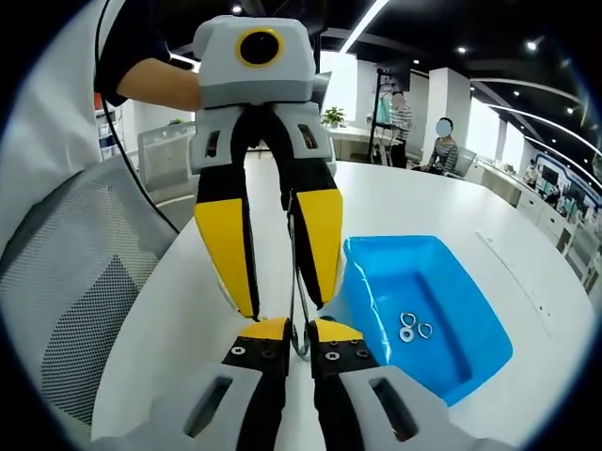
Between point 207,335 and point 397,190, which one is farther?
point 397,190

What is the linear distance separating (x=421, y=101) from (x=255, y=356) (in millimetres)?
5082

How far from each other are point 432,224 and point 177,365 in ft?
1.434

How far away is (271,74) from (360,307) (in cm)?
18.0

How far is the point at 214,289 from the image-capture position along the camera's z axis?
19.0cm

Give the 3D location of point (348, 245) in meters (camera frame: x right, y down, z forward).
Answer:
(0.042, 0.015, 0.177)

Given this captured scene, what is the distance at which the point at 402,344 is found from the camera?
0.139 m

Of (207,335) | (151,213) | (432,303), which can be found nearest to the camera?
(207,335)

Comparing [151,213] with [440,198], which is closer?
[151,213]

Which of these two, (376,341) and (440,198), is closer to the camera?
(376,341)

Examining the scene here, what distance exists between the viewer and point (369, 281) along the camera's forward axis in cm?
20.5

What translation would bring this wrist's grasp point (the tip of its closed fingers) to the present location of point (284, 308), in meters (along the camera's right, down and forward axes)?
(-0.021, 0.014, 0.053)

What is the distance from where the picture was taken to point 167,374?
102 millimetres

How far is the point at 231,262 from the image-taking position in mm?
68

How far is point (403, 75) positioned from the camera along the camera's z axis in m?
1.158

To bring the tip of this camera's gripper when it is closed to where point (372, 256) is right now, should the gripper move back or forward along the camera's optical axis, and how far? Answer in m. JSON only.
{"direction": "forward", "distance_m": 0.071}

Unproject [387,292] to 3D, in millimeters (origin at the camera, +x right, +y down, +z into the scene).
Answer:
(91, 68, 192)

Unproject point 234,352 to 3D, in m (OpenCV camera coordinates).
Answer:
(-0.028, 0.051, 0.067)

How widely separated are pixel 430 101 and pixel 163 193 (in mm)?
4733

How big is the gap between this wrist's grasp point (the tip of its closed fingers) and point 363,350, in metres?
0.060

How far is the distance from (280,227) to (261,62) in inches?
9.16

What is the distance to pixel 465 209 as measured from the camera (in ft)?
1.326

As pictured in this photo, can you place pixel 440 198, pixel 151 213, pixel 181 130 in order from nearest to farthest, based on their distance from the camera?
1. pixel 151 213
2. pixel 440 198
3. pixel 181 130

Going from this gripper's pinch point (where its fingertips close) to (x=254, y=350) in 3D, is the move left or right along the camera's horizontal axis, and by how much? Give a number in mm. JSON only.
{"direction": "left", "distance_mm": 24}

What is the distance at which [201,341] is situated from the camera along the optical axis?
138mm

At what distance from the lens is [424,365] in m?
0.116

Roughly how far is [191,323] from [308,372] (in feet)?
0.376
